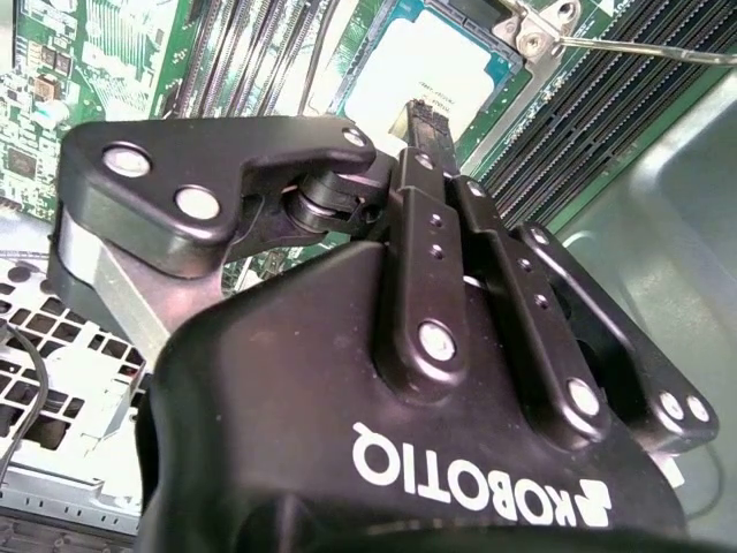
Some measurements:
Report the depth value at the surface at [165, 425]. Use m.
0.053 m
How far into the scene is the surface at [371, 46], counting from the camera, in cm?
15.7 cm
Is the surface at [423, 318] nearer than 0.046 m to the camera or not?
no
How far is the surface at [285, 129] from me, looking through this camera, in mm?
97 mm
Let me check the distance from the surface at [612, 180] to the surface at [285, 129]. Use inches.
6.0 in
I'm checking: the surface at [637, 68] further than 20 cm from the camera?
no
